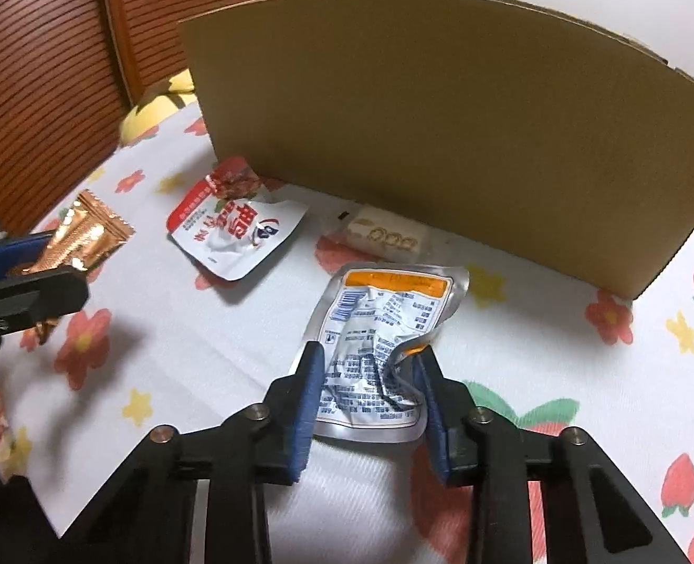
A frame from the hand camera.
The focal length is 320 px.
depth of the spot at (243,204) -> 168 millimetres
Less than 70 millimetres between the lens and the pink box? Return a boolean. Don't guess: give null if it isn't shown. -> null
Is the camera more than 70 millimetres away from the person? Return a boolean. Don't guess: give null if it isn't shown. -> null
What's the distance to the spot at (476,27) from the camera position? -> 80 millimetres
